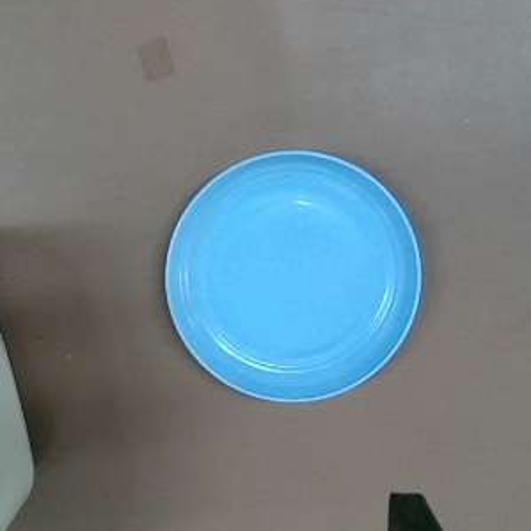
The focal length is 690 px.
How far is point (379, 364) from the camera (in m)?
0.544
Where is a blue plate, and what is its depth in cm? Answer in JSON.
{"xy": [292, 270], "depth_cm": 54.8}
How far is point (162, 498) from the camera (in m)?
0.583
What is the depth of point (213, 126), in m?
0.542
